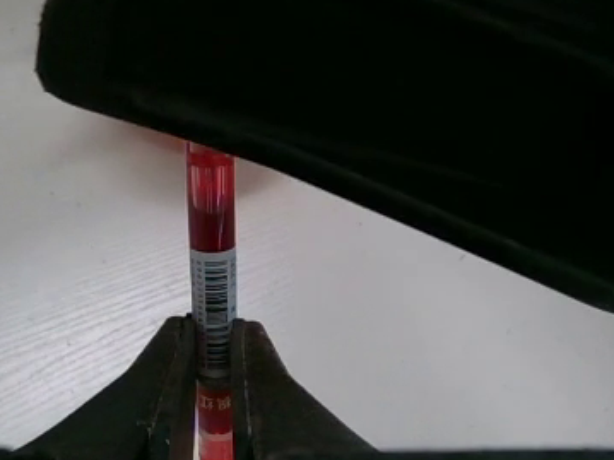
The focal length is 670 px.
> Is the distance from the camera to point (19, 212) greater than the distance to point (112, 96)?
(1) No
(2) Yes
2
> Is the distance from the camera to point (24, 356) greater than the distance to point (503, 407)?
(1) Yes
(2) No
2
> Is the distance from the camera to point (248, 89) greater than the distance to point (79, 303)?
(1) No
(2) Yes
1
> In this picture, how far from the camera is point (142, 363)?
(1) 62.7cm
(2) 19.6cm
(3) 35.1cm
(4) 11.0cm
4
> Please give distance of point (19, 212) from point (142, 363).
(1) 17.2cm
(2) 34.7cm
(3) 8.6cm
2
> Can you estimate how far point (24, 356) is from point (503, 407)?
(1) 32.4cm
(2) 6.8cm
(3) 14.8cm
1
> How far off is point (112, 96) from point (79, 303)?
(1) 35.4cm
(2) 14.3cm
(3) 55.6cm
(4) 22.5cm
1
